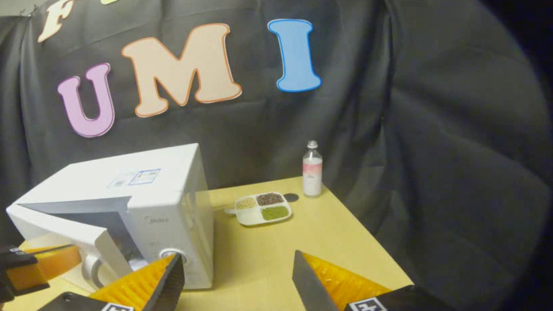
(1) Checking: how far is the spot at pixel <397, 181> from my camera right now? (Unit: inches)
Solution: 32.8 inches
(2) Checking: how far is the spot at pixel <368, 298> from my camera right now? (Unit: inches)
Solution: 2.8 inches
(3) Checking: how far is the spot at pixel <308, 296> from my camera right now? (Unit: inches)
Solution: 4.0 inches
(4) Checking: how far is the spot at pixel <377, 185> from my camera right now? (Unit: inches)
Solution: 34.4 inches
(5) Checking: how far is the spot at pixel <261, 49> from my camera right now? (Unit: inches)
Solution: 24.1 inches
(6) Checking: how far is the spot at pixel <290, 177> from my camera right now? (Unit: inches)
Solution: 31.4 inches
